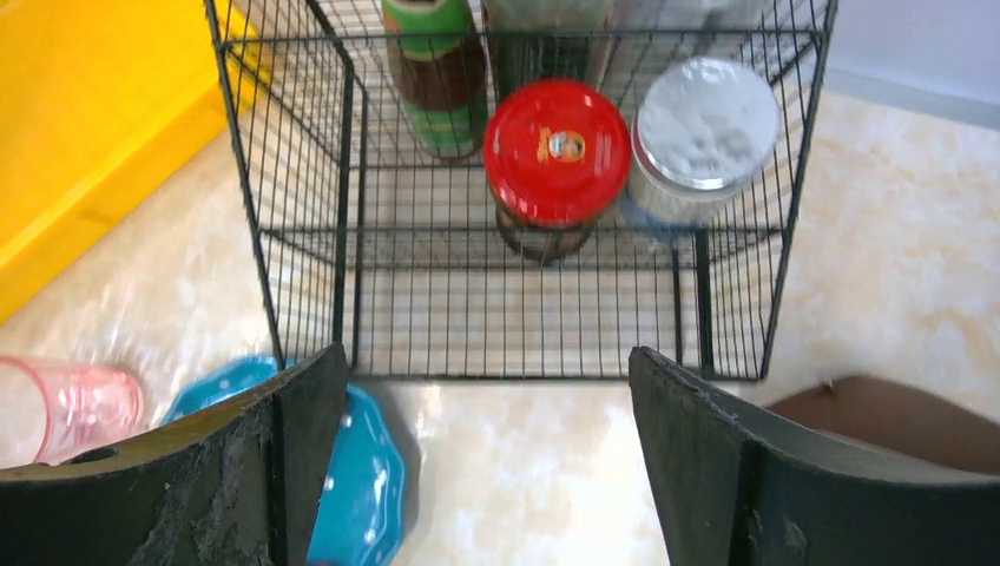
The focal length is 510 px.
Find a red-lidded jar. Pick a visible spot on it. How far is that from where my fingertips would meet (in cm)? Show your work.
Where the fingertips would meet: pixel (486, 356), depth ~ 14.9 cm
Red-lidded jar: pixel (557, 153), depth ~ 22.6 cm
Ahead = object depth - fingertip depth = 22.6 - 14.9 = 7.7 cm
Right of the fingertips ~ 2.9 cm
Down from the fingertips ~ -7.9 cm
Total distance = sqrt(ahead**2 + right**2 + down**2) = sqrt(7.7**2 + 2.9**2 + (-7.9)**2) = 11.4 cm
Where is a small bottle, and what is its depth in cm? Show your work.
Location: (435, 61)
Edges: (393, 83), (485, 71)
Size in the image = sqrt((485 - 393)**2 + (83 - 71)**2) = 93 px
Actual size ~ 4.9 cm
Distance from the camera = focal length * actual size / size in the image = 510 * 4.9 / 93 = 26.9 cm
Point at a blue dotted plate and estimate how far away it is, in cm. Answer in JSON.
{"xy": [359, 519], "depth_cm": 36.7}
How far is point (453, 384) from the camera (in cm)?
38.5
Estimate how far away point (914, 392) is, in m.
0.31
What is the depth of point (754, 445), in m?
0.08
